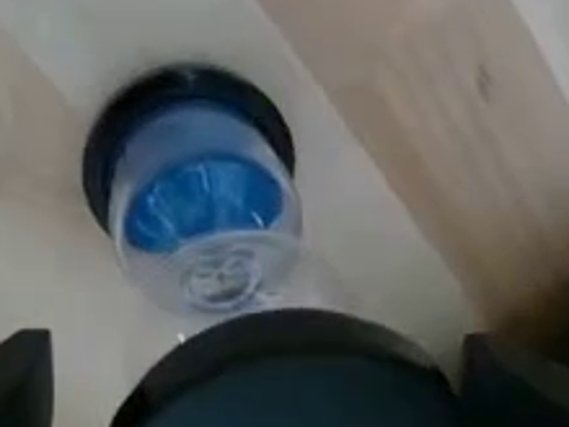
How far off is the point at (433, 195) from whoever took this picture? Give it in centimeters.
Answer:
20.4
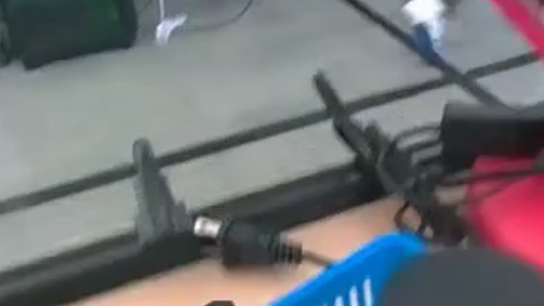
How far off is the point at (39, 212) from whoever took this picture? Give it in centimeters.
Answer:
180.5
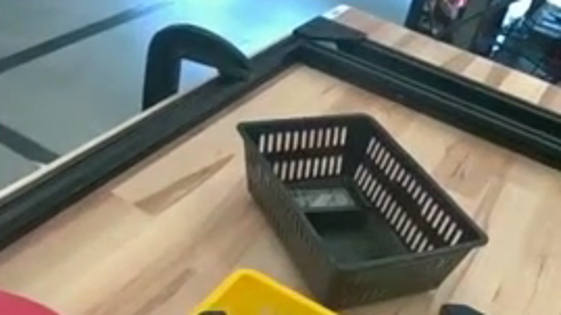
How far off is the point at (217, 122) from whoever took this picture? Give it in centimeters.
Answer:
58.2
